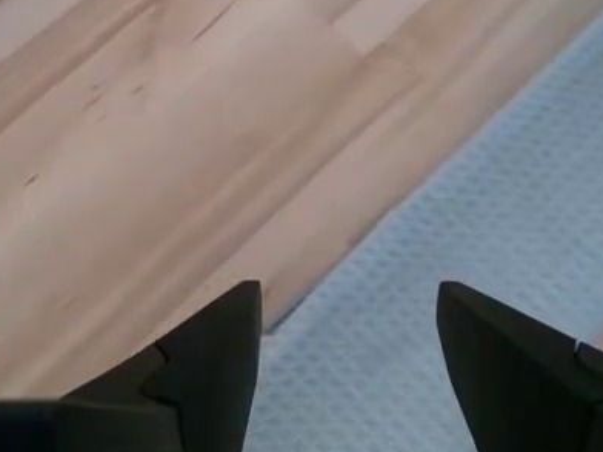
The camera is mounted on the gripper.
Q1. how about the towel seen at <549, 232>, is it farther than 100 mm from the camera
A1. yes

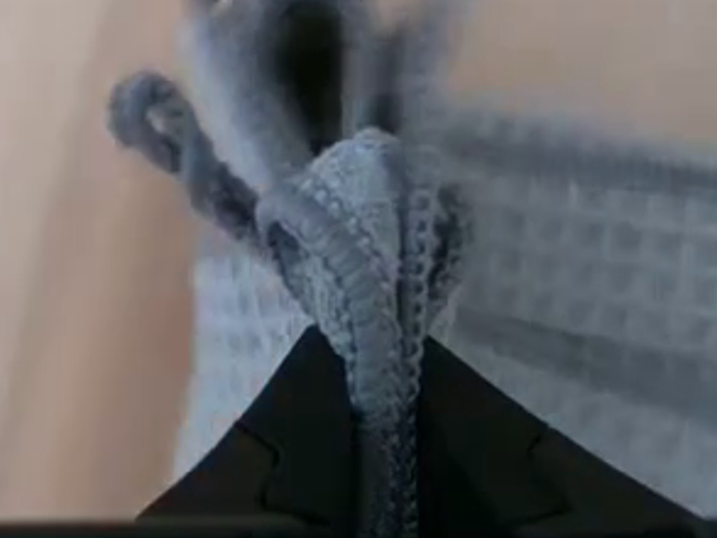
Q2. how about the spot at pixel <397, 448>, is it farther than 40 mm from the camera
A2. yes

